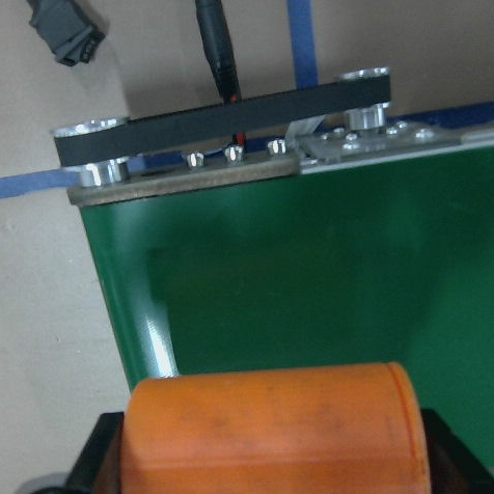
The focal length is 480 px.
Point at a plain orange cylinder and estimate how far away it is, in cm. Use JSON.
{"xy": [325, 431], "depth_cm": 12.4}
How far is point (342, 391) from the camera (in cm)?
13.2
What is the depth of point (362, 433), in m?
0.124
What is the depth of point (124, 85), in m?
0.219
